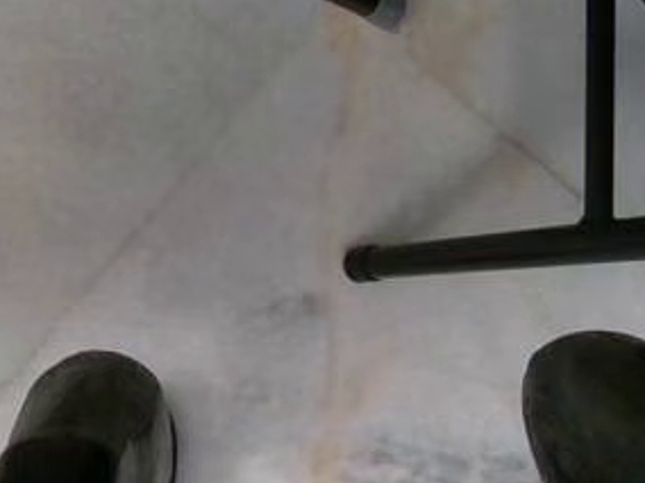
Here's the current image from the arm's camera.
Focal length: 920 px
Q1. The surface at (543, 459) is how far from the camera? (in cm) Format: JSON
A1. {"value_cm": 10.0}

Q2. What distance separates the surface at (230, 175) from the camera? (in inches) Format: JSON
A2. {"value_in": 24.6}

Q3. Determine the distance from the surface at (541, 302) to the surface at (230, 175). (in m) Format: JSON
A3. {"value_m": 0.230}

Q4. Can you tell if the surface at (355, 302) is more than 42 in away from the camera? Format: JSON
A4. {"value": false}

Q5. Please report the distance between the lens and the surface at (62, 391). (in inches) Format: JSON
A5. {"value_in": 3.5}

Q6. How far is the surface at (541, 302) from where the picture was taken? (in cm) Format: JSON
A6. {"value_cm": 64.0}

